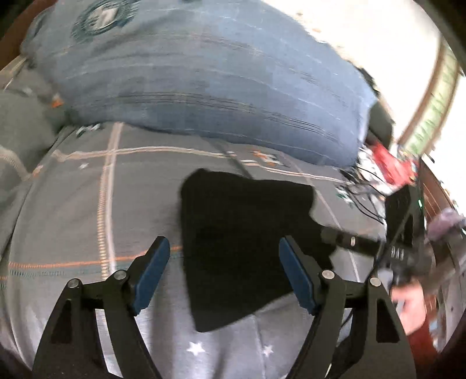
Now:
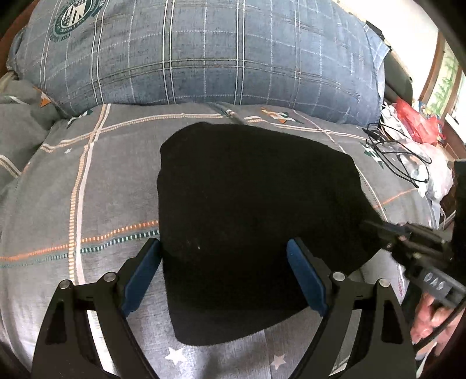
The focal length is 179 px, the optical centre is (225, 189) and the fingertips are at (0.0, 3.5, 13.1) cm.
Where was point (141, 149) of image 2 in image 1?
[160, 181]
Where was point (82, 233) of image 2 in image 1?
[114, 252]
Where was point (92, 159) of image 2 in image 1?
[114, 182]
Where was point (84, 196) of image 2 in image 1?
[110, 218]
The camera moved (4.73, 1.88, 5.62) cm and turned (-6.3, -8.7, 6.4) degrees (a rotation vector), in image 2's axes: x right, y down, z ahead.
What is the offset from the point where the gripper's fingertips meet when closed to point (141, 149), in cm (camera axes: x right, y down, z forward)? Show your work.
Same point in image 1: (160, 181)
Lens distortion: too large to triangulate
Depth by eye ≈ 20.6 cm
Right of the camera ≈ -10.7 cm
Down from the camera ≈ -5.1 cm
Offset = (right, down, depth) - fingertips = (-10.7, -5.1, 20.6) - (0.0, 3.5, 13.1) = (-10.7, -8.6, 7.5) cm
Between the fingers? no
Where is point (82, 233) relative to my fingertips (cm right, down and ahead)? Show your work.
Same point in image 1: (114, 252)
Lens distortion: too large to triangulate
Depth by eye ≈ 12.4 cm
Right of the camera ≈ -13.4 cm
Down from the camera ≈ 4.1 cm
Offset = (right, down, depth) - fingertips = (-13.4, 4.1, 12.4) - (0.0, 3.5, 13.1) = (-13.4, 0.6, -0.7) cm
Between the fingers? no
